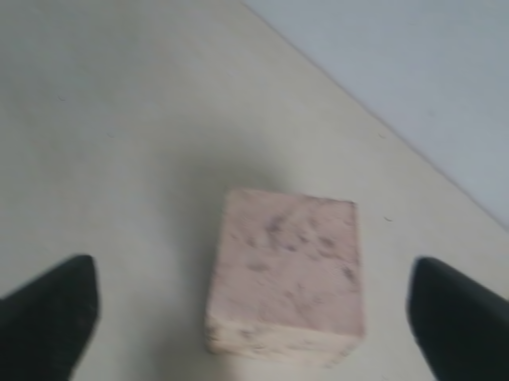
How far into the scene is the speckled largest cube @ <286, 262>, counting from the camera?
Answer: 20.6 cm
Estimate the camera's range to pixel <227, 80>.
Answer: 40.2 cm
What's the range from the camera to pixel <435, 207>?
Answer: 32.7 cm
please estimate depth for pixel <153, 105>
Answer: 37.6 cm
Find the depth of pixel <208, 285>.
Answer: 27.8 cm
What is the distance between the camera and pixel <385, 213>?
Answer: 32.1 cm
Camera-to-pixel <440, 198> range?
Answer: 33.1 cm
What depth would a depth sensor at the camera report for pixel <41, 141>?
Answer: 34.4 cm
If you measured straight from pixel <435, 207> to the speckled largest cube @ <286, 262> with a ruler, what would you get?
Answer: 18.1 cm
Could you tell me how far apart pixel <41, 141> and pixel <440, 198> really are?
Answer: 34.5 cm
